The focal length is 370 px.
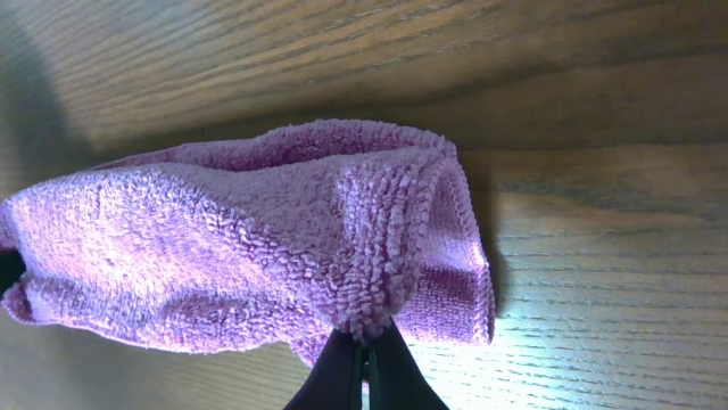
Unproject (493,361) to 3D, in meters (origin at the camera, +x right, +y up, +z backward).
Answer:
(0.051, -0.061, -0.142)

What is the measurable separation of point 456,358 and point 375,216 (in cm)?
8.7

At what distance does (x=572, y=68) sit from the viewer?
0.116 meters

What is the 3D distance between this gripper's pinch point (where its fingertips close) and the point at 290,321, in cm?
5.0

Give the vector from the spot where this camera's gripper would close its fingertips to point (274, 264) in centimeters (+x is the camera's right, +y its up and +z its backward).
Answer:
(-2.5, 1.7, -1.4)

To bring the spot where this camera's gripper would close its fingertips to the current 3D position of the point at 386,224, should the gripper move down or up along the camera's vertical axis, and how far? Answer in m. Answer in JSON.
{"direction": "up", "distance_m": 0.029}

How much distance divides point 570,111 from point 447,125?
0.040 metres

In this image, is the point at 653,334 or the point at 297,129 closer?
the point at 653,334

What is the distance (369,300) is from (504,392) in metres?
0.094

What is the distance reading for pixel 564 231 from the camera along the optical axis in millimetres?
124

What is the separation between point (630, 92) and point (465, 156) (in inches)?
2.07

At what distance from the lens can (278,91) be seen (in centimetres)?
17.3

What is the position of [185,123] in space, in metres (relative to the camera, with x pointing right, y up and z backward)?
(-0.098, 0.045, -0.207)

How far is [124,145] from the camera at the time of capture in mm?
239

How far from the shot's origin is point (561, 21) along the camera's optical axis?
116 mm

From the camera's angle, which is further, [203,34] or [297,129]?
[203,34]

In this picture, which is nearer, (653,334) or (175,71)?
(653,334)

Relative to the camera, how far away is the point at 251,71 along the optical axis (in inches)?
7.04

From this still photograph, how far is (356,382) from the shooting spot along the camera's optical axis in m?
0.065

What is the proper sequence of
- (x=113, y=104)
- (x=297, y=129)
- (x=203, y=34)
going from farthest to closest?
(x=113, y=104) > (x=203, y=34) > (x=297, y=129)

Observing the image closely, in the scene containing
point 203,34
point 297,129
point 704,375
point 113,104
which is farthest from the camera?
point 113,104

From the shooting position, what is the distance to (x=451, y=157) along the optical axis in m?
0.125

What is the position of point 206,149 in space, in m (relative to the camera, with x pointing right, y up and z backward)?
(-0.077, 0.027, -0.185)

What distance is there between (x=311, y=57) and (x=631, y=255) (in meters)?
0.142

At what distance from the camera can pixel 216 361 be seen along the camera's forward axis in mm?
223

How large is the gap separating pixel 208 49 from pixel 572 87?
0.170m

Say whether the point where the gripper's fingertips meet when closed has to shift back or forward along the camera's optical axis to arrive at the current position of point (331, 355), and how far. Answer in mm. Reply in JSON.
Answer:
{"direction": "back", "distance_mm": 26}
